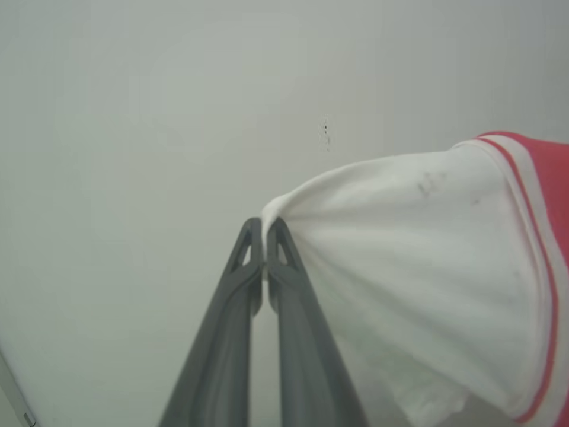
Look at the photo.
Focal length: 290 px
Question: depth from camera for the spot seen at (79, 118)
Answer: about 53 centimeters

Question: i need the depth for the spot at pixel (27, 319)
Answer: about 57 centimeters

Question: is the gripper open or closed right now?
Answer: closed, pinching some fabric

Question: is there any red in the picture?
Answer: yes, on the right side

Question: If I drew a straight line from the spot at pixel (95, 245) to the spot seen at (79, 118), how long would it be?
Answer: about 25 centimeters

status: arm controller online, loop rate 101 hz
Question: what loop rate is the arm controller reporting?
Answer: the arm controller is reporting a loop rate of 101 hz.

Question: What's the range from the camera to the spot at pixel (95, 245)?
Answer: about 57 centimeters

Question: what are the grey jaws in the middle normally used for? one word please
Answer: gripping

